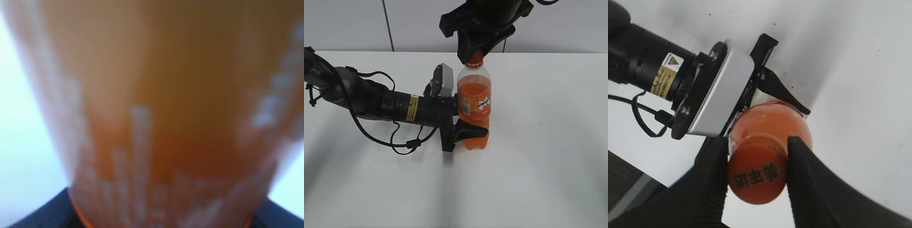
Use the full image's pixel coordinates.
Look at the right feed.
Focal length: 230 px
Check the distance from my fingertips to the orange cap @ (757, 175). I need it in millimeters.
16mm
